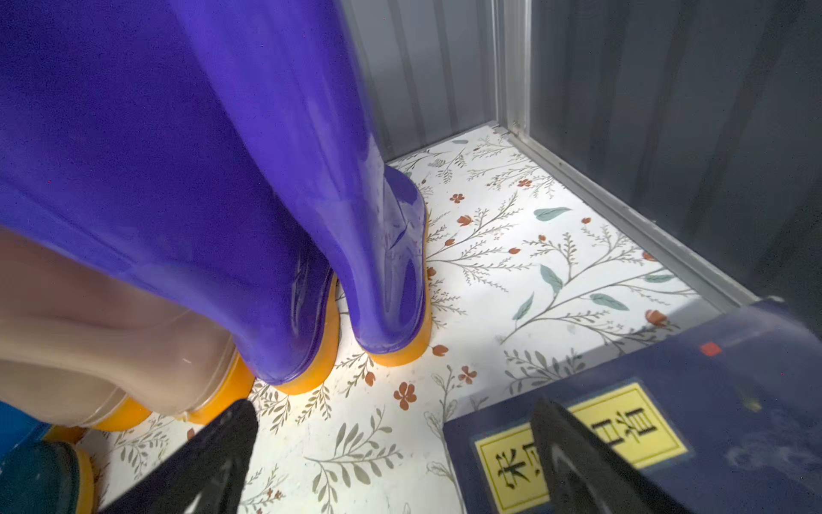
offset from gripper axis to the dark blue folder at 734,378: 6.6 inches to the right and 1.1 inches down
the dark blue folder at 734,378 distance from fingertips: 6.9 inches
